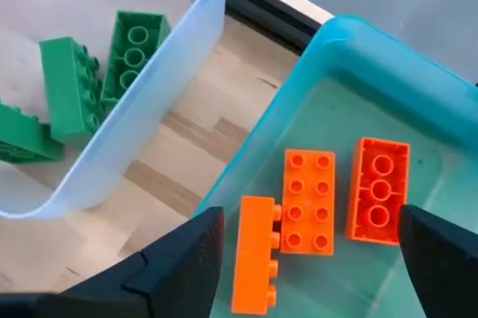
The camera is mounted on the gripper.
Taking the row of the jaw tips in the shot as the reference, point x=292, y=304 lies below it.
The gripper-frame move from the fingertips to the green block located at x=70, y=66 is 13.9 cm to the left, 3.5 cm up and 12.2 cm forward.
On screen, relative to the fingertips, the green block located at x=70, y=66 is higher.
